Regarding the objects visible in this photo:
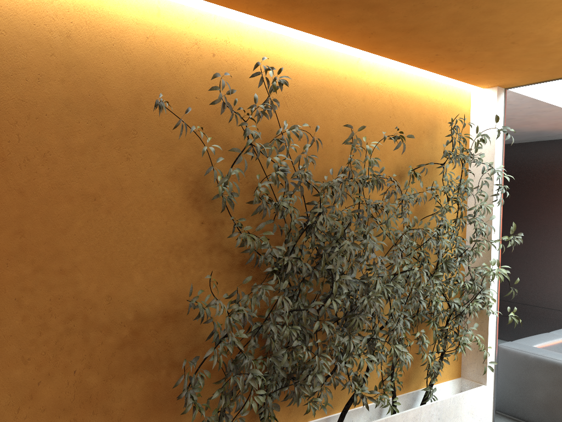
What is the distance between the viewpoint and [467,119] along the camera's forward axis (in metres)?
4.40

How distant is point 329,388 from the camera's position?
3482 mm

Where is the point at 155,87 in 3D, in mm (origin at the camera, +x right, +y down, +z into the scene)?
(-692, -677, 2674)

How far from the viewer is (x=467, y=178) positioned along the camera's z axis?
13.4ft

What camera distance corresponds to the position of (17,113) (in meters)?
2.28

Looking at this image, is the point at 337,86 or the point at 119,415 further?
the point at 337,86

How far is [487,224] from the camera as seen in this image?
12.9 feet

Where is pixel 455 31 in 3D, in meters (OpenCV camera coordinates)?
(1.08, -1.11, 3.01)

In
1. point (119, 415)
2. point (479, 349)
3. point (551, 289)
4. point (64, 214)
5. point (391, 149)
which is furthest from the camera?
point (551, 289)

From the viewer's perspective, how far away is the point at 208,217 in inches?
113

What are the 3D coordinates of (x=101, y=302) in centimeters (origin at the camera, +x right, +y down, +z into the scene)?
(-93, 48, 253)

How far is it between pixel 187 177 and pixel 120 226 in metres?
0.47

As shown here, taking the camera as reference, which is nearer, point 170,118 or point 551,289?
point 170,118

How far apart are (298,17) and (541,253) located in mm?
5768

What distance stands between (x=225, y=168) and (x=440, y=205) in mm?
1805

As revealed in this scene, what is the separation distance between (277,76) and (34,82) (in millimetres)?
1446

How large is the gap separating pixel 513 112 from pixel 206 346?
4.20m

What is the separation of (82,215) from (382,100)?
7.73 ft

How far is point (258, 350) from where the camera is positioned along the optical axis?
3116mm

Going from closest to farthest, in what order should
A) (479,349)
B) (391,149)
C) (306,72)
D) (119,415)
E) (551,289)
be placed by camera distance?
(119,415), (306,72), (391,149), (479,349), (551,289)

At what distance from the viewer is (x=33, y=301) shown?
234 cm

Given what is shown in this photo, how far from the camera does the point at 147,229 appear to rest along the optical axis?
267cm

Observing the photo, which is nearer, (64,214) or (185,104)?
(64,214)
